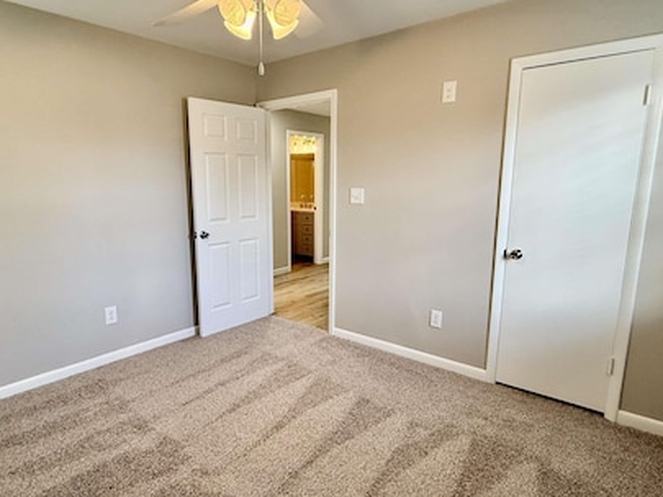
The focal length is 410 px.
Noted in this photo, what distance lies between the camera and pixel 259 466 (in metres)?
1.87

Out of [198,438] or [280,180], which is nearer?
[198,438]

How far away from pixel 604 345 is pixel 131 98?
3.38 meters

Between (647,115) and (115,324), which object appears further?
(115,324)

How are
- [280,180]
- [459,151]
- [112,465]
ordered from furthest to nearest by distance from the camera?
[280,180]
[459,151]
[112,465]

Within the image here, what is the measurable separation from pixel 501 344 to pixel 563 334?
356 mm

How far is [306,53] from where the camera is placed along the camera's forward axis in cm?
336

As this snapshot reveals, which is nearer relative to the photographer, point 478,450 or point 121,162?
point 478,450

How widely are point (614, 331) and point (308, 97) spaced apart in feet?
8.66

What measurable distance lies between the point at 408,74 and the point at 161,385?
2657 mm

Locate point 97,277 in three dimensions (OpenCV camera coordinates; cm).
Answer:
(-167, 20, 277)

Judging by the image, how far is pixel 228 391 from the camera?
2517 mm

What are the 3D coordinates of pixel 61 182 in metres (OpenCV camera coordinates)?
(-1.76, -0.43, 2.52)

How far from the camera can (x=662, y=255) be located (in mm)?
2186

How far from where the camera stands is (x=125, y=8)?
2.37 m

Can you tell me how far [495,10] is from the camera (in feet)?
8.25

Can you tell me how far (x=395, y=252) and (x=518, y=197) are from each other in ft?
2.99

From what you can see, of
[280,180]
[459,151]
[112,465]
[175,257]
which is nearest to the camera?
[112,465]

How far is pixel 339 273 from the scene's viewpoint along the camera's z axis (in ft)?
11.2

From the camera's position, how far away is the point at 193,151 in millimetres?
3173

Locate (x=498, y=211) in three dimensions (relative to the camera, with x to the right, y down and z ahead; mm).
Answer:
(1015, -226, 2632)

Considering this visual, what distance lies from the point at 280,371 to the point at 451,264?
1380mm

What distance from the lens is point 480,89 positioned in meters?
2.61
